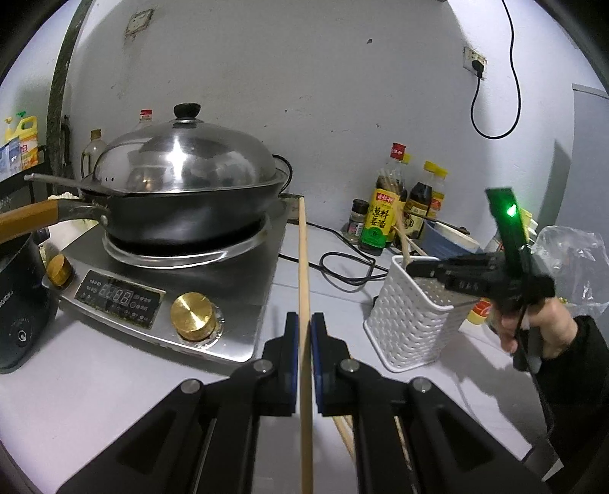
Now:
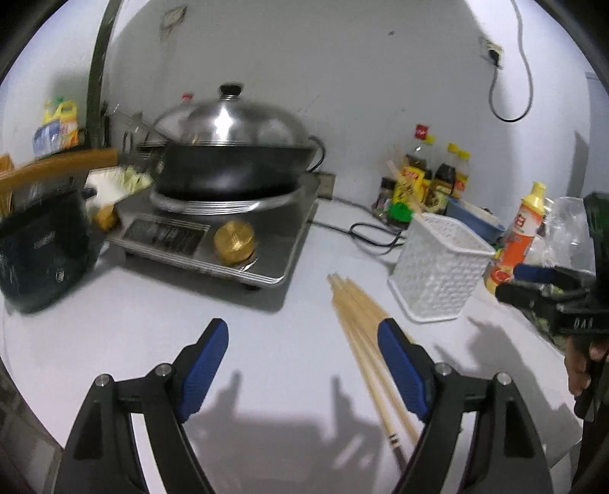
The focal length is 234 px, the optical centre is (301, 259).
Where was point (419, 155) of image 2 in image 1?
[394, 176]
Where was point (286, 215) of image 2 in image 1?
[252, 264]
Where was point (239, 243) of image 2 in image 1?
[198, 323]
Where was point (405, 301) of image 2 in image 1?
[382, 351]
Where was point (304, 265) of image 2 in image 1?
[273, 314]
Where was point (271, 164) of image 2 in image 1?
[232, 210]
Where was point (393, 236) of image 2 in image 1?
[366, 267]
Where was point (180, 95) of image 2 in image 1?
[140, 109]
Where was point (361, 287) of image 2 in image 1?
[335, 336]
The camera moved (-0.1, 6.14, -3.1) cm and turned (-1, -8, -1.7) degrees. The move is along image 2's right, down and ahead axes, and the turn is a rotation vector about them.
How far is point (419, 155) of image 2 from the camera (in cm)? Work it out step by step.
Same point in image 1: (394, 176)
Lens distortion: too large to triangulate
Depth ≈ 45.6 cm
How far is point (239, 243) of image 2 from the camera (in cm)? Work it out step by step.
Same point in image 1: (198, 323)
Lens distortion: too large to triangulate
Depth ≈ 21.6 cm
